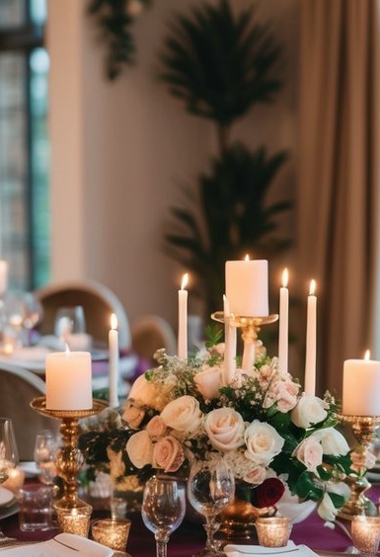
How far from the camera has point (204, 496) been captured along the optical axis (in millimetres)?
2496

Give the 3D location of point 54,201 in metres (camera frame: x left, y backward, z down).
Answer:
(0.67, -7.04, -0.38)

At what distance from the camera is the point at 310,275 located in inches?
258

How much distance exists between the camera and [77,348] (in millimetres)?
4710

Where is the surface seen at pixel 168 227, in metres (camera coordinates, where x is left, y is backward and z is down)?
(0.11, -7.03, -0.25)

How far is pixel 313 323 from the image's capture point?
266cm

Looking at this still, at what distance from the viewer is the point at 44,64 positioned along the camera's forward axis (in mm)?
8462

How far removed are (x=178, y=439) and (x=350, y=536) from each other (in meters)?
0.41

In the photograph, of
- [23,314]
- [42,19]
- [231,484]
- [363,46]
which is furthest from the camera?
[42,19]

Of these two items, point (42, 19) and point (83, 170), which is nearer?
point (83, 170)

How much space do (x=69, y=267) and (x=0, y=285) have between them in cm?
203

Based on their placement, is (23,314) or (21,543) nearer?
(21,543)

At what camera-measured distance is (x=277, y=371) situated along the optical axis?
2.67m

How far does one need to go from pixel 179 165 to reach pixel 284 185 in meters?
0.55

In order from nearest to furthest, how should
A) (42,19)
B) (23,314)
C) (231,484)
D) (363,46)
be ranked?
(231,484), (23,314), (363,46), (42,19)

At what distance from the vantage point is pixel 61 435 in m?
2.78

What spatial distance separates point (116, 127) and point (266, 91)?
777 mm

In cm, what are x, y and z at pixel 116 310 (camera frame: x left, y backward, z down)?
(31, -592, 14)

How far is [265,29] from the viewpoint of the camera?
22.4ft

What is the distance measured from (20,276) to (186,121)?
232 centimetres

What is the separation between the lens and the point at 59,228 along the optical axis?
23.0ft

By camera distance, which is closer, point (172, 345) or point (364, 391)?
point (364, 391)

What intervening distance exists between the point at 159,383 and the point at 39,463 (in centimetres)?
34
